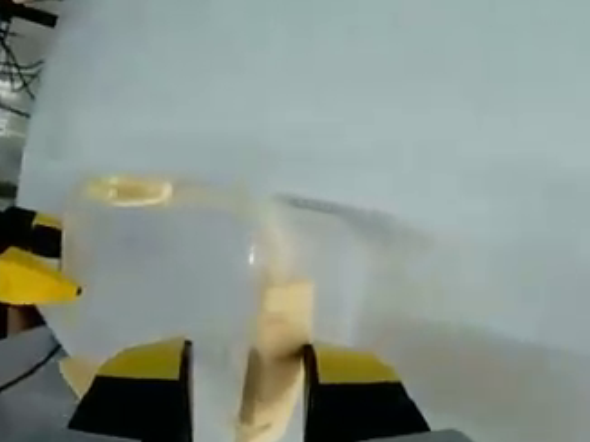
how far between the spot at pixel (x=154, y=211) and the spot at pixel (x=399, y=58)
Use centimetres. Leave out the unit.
20.8
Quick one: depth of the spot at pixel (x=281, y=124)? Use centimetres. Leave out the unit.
21.0
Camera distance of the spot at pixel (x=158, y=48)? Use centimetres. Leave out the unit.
30.4
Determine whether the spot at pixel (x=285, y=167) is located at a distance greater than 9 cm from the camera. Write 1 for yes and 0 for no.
1
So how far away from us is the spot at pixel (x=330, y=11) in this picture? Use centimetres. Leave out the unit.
19.3
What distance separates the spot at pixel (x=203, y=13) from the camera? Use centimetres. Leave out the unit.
26.6
